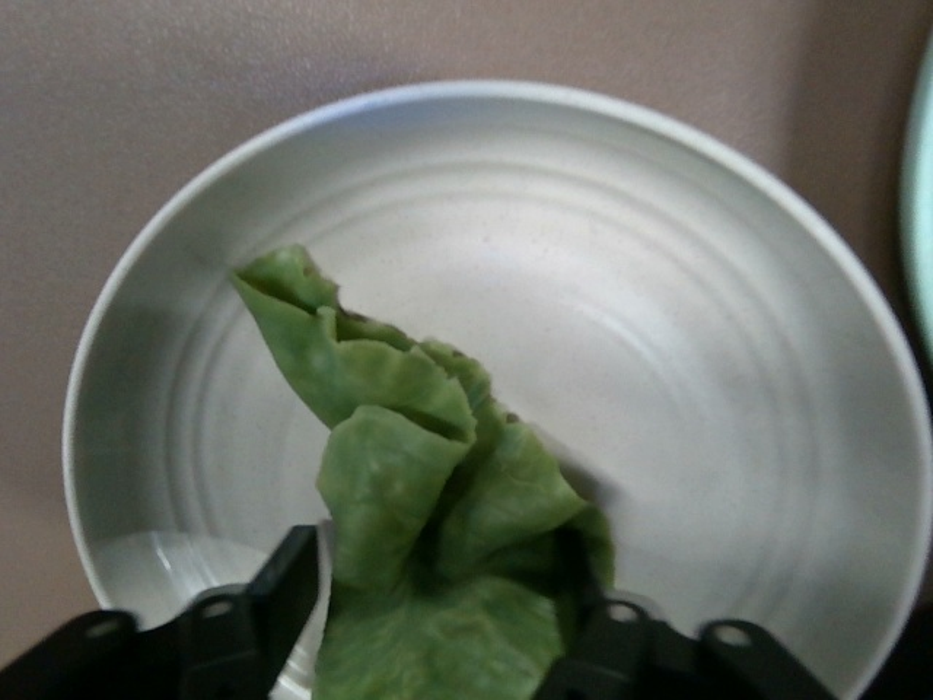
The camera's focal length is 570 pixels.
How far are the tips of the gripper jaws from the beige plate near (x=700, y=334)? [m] ~0.099 m
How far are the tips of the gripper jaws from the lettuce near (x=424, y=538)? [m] ~0.036 m
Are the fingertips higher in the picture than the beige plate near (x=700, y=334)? no
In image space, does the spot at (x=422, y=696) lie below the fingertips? yes
